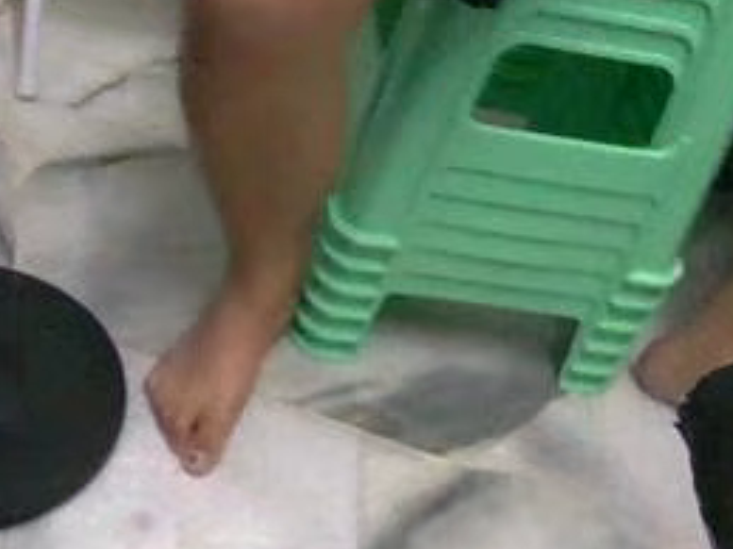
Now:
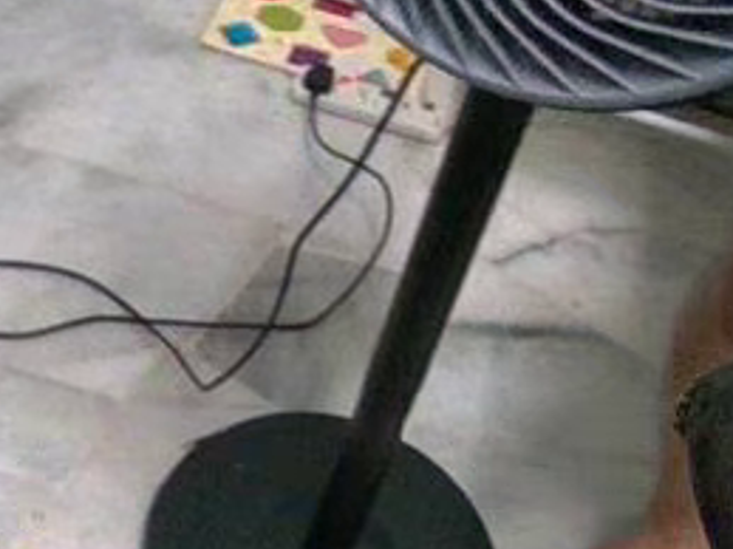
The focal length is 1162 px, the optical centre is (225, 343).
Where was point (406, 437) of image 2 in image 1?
[17, 265]
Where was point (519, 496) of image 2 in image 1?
[129, 295]
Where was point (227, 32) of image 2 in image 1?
out of view
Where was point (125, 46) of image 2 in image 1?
out of view
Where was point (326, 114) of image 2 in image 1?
out of view
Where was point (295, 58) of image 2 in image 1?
out of view
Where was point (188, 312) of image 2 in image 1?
out of view
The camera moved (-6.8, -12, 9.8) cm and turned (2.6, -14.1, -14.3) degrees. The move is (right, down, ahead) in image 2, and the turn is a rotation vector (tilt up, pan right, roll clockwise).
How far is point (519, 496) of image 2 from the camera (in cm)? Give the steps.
Match in image 1: (129, 295)
Lens distortion: small
Without the rotation = (129, 295) rotated by (-2.6, 14.1, 14.3) degrees = (422, 361)
Parallax in y = 361 − 496 = -135 px
Pixels from centre = 361 − 343 = 18 px
Depth = (focal length × move down − pixels from centre × move ahead) / parallax = (1162 × (-12) − 18 × 9.8) / (-135) = (-13944 − 176.4) / (-135) = -14120.4 / (-135) = 104.6 cm
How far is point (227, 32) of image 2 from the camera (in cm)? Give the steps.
Match in image 1: out of view, so can't triangulate
Estimated depth ≈ 139.6 cm
